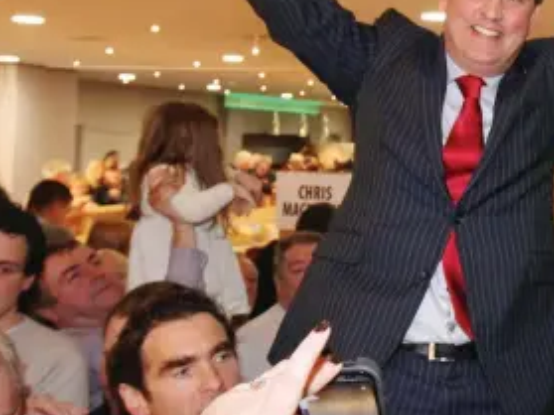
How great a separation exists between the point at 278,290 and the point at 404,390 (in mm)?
2240

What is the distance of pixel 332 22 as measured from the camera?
203 centimetres

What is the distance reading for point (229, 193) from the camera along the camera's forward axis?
364 cm

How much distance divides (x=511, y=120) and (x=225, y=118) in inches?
929

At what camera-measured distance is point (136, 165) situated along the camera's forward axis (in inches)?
158

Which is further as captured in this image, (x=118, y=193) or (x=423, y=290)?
(x=118, y=193)

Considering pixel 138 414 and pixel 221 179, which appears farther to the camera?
pixel 221 179

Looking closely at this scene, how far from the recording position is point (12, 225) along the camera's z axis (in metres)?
3.16

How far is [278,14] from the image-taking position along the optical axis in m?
2.01

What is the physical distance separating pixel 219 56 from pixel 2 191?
916 centimetres

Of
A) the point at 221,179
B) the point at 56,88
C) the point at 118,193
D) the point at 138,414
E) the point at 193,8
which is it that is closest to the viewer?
the point at 138,414

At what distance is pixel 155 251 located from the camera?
13.1ft

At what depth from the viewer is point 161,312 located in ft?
7.59

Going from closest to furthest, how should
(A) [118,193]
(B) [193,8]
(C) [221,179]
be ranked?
(C) [221,179] → (B) [193,8] → (A) [118,193]

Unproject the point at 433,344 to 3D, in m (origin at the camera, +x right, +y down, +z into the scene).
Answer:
(0.27, 0.24, 1.92)

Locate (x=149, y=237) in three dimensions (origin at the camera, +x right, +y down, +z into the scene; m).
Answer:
(-0.44, 0.10, 3.99)

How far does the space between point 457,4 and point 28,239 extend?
1647 mm

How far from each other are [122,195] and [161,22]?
3463mm

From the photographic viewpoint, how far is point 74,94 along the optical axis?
16.9 meters

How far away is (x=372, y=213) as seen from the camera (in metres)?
1.93

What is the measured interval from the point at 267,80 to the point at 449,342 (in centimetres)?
1528

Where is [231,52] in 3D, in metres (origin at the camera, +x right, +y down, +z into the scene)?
(-0.49, -1.67, 12.04)

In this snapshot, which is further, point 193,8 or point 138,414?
point 193,8
